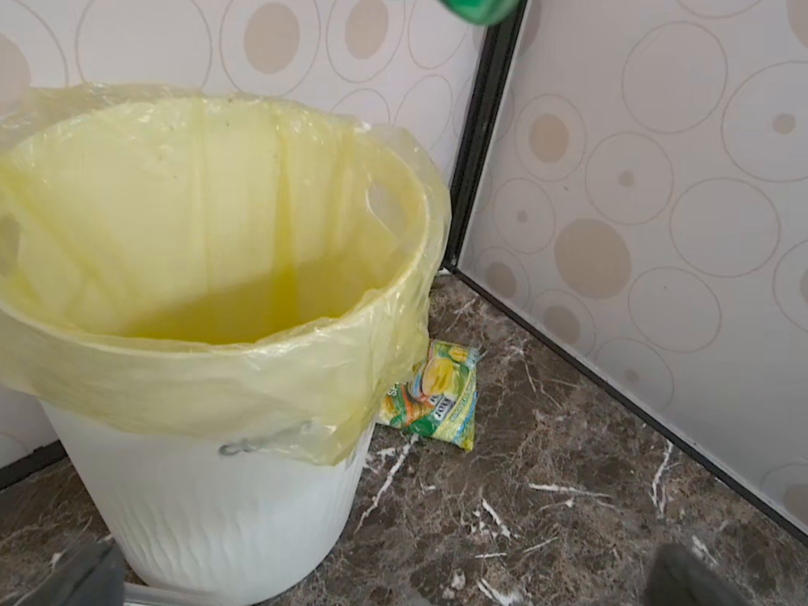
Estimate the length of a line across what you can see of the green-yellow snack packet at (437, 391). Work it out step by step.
Real size ≈ 10.7 cm
Edges: (423, 436), (452, 344)
Size in pixels = √((452 - 423)² + (436 - 344)²) = 96 px
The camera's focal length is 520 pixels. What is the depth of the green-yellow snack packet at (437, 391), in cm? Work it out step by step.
Distance from the camera = focal length × real size / size in pixels = 520 × 10.7 / 96 = 58.0 cm
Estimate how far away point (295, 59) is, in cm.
49.9
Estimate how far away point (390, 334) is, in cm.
28.0
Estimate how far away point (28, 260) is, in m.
0.34
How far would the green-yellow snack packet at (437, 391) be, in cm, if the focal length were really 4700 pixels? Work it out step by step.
Distance from the camera = focal length × real size / size in pixels = 4700 × 10.7 / 96 = 523.9 cm
